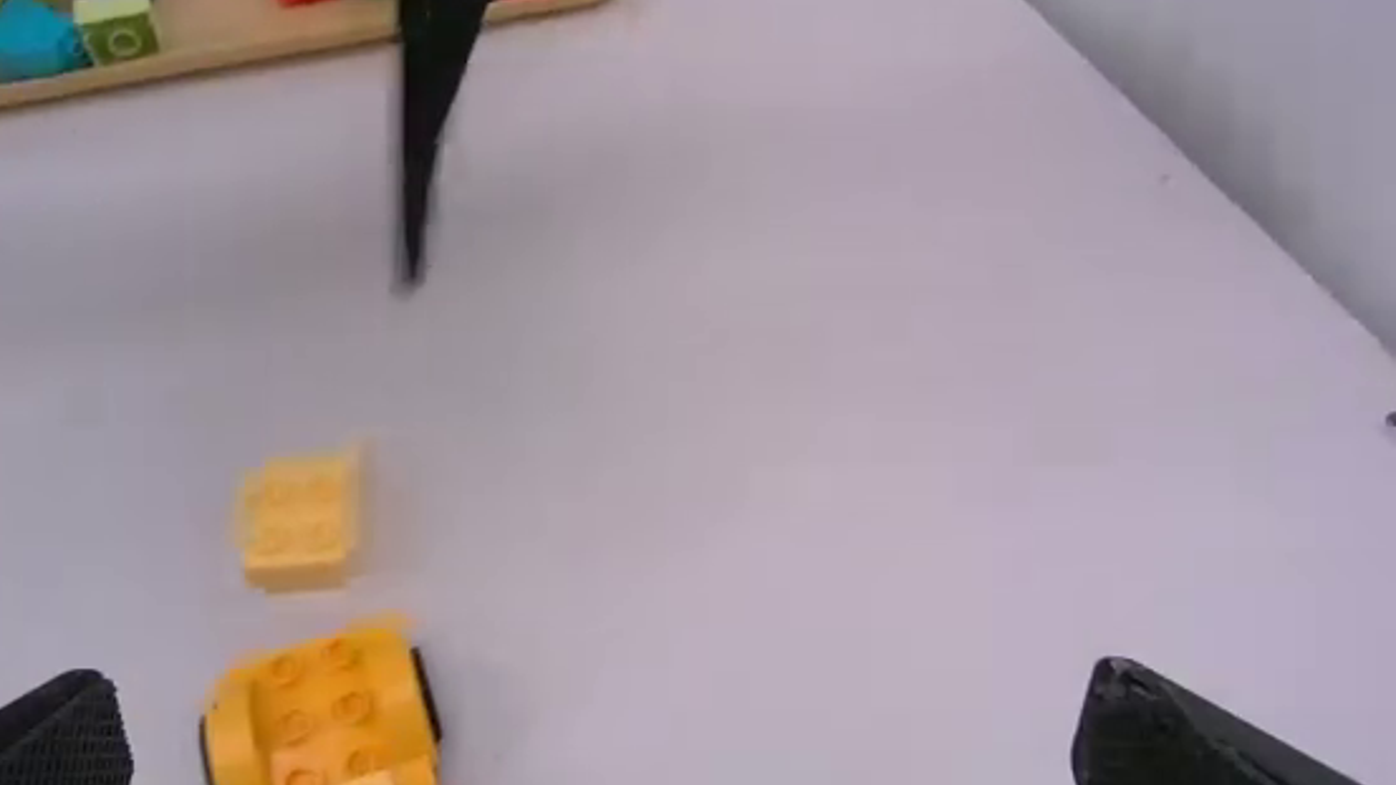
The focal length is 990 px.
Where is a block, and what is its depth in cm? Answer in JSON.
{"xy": [114, 18], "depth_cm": 43.7}
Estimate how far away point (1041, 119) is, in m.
0.466
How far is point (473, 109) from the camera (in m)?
0.454
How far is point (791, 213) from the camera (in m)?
0.421
